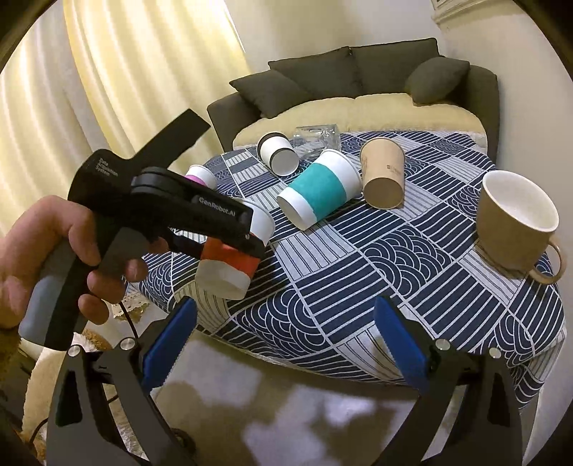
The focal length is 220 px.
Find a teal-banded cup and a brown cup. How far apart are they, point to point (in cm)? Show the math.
Teal-banded cup: pixel (331, 180), depth ≈ 24.2 cm
Brown cup: pixel (383, 159), depth ≈ 24.0 cm
Gap across the image ≈ 7.5 cm
Depth gap = 24.2 - 24.0 = 0.2 cm
Distance = √(gap across the image² + depth gap²) = √(7.5² + 0.2²) = 7.5 cm
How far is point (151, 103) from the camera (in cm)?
80.8
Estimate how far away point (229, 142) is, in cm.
103.3
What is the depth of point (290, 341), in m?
0.189
